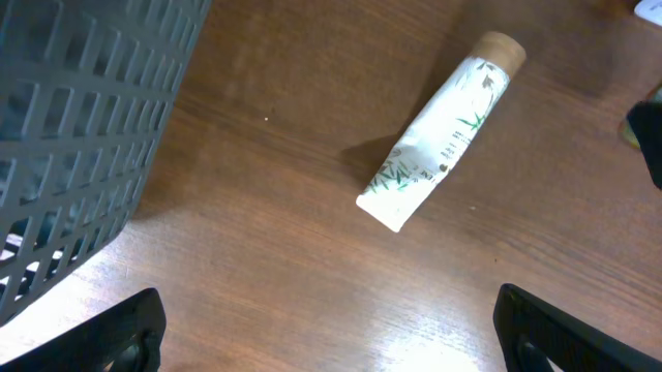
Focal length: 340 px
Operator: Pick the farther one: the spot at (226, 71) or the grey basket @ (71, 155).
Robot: The spot at (226, 71).
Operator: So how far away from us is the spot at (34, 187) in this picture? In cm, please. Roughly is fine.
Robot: The depth is 18 cm.
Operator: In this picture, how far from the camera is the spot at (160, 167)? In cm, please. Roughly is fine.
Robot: Maybe 36 cm.
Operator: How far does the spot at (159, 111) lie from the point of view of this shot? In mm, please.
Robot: The depth is 309 mm.
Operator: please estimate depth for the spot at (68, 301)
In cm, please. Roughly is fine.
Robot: About 38 cm.
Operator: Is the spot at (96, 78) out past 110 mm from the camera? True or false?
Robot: True
